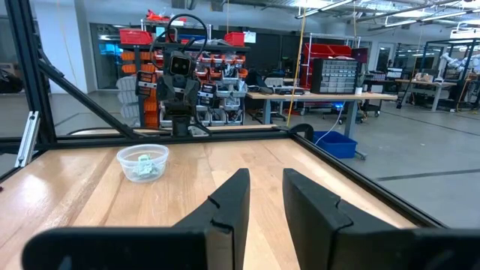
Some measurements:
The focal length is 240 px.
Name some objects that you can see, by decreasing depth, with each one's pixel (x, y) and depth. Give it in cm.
- wooden workbench: [439, 86], 496.8 cm
- red plastic bin: [316, 50], 358.8 cm
- blue plastic bin: [340, 146], 275.7 cm
- orange storage bin: [125, 55], 273.2 cm
- red plastic bin: [128, 36], 265.0 cm
- wooden workbench: [316, 97], 246.3 cm
- orange storage bin: [243, 73], 237.2 cm
- red plastic bin: [235, 39], 229.1 cm
- clear plastic bowl: [149, 170], 49.5 cm
- wooden workbench: [60, 188], 46.5 cm

